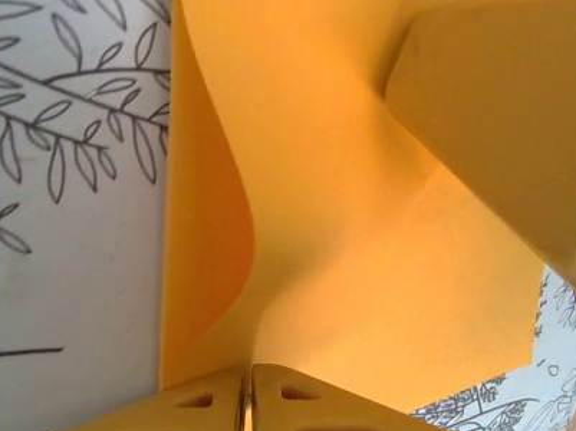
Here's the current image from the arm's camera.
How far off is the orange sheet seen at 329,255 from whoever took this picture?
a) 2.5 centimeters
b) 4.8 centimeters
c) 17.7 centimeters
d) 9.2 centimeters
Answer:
d)
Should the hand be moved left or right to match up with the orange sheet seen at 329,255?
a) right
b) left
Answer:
a)
